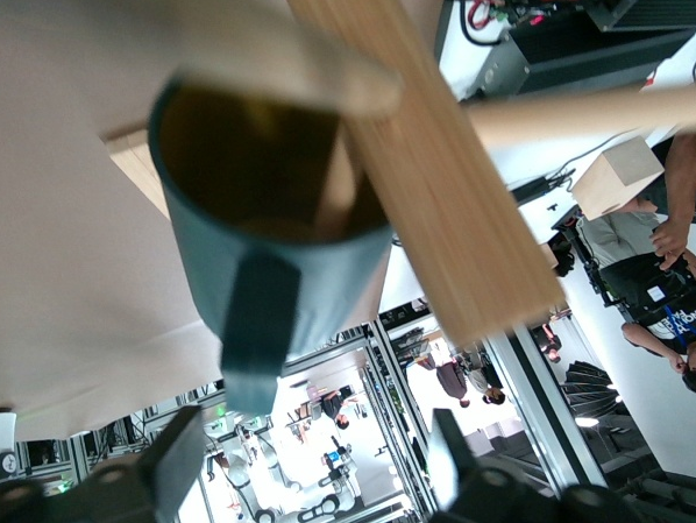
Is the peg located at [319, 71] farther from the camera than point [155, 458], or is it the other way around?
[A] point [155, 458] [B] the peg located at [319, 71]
[A] point [155, 458]
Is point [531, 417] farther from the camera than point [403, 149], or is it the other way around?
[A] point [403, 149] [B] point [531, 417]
[B] point [531, 417]
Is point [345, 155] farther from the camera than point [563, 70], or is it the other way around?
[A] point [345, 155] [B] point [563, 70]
[B] point [563, 70]
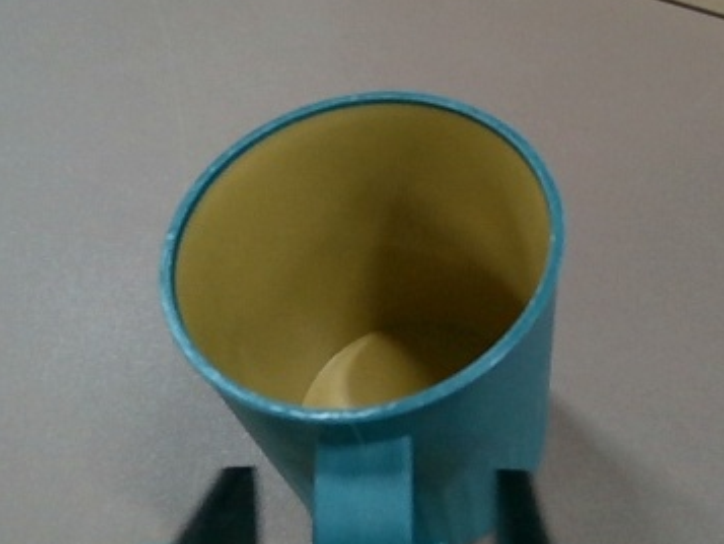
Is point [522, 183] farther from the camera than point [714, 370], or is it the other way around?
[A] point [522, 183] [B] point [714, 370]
[B] point [714, 370]
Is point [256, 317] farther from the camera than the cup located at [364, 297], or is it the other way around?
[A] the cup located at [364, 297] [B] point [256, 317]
[A] the cup located at [364, 297]
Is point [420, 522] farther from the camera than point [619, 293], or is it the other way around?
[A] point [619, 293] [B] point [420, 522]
[A] point [619, 293]
